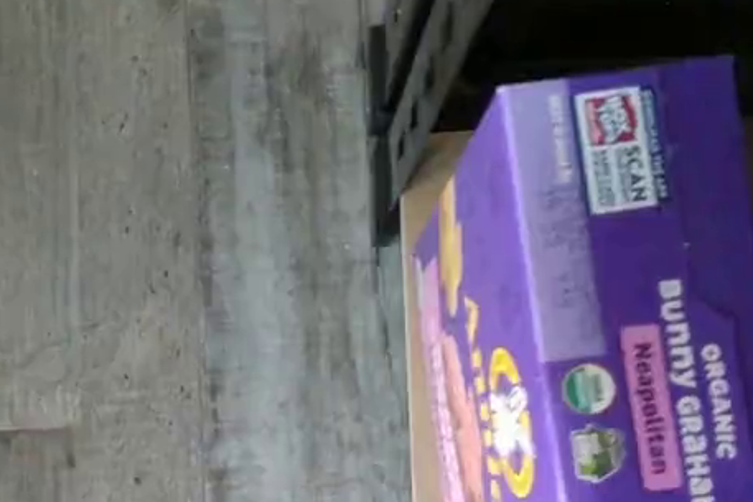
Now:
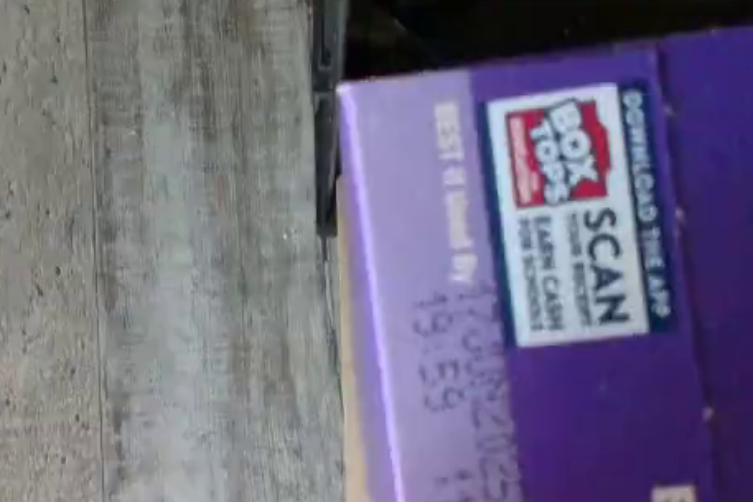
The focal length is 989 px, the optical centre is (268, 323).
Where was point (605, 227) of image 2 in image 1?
[634, 155]
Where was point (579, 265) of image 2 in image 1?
[622, 174]
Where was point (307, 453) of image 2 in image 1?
[366, 417]
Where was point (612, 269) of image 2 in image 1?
[638, 175]
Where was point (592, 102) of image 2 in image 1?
[628, 95]
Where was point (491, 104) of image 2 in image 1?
[577, 95]
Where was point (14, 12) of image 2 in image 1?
[134, 73]
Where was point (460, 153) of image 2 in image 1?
[561, 119]
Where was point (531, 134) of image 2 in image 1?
[597, 110]
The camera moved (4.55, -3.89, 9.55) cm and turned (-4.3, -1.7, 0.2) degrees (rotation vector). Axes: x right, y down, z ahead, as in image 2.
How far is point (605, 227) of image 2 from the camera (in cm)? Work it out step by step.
In image 1: (634, 155)
Lens distortion: small
With the camera's turn undone = (634, 155) rotated by (4.3, 1.7, -0.2) degrees = (673, 74)
Shift in y = 74 - 227 = -153 px
Pixels from centre = 74 - 323 = -249 px
Depth = (focal length × move down - pixels from centre × move ahead) / shift = (989 × (-3.89) - (-249) × 9.55) / (-153) = (-3847.21 - (-2377.95)) / (-153) = -1469.26 / (-153) = 9.6 cm
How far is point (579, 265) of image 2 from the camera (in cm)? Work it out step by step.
In image 1: (622, 174)
Lens distortion: small
With the camera's turn undone = (622, 174) rotated by (4.3, 1.7, -0.2) degrees = (660, 94)
Shift in y = 94 - 265 = -171 px
Pixels from centre = 94 - 323 = -229 px
Depth = (focal length × move down - pixels from centre × move ahead) / shift = (989 × (-3.89) - (-229) × 9.55) / (-171) = (-3847.21 - (-2186.95)) / (-171) = -1660.26 / (-171) = 9.7 cm
